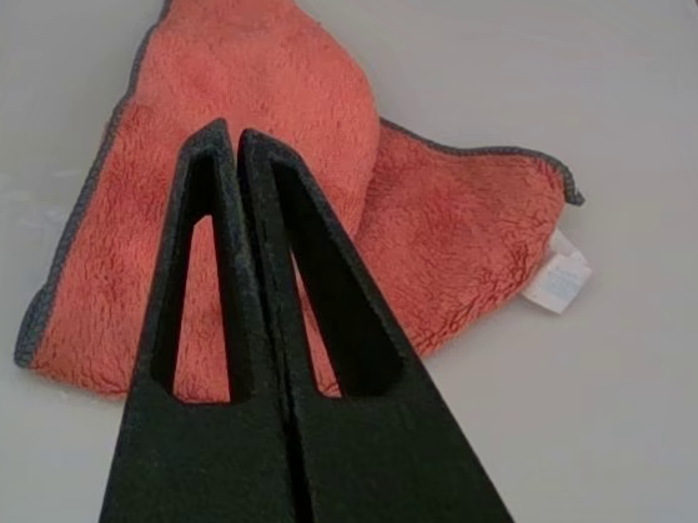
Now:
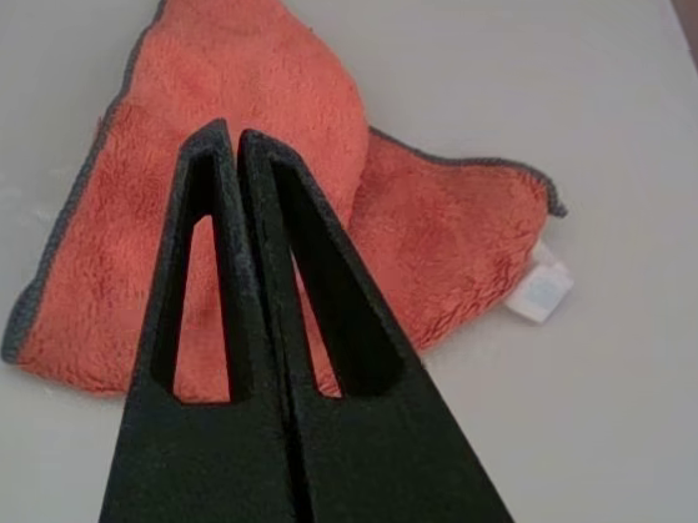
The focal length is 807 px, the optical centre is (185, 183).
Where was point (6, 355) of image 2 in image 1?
[20, 359]
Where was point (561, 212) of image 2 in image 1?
[578, 201]
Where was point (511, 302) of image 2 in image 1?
[529, 293]
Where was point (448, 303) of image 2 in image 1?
[465, 296]
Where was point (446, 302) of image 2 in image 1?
[462, 295]
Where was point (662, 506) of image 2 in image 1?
[689, 497]
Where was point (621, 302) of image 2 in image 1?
[642, 291]
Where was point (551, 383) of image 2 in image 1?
[572, 375]
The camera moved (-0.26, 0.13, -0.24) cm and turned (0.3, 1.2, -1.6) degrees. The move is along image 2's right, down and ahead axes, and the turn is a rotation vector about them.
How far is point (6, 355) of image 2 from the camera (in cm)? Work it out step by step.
Same point in image 1: (20, 359)
Lens distortion: small
With the camera's turn undone = (20, 359) rotated by (-0.3, -1.2, 1.6) degrees = (-3, 359)
Shift in x = -3 - 6 = -9 px, too small to triangulate
Depth by eye ≈ 27.8 cm
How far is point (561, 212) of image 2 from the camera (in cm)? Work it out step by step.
Same point in image 1: (578, 201)
Lens distortion: small
With the camera's turn undone = (578, 201) rotated by (-0.3, -1.2, 1.6) degrees = (557, 216)
Shift in x = 557 - 561 = -4 px, too small to triangulate
Depth by eye ≈ 31.3 cm
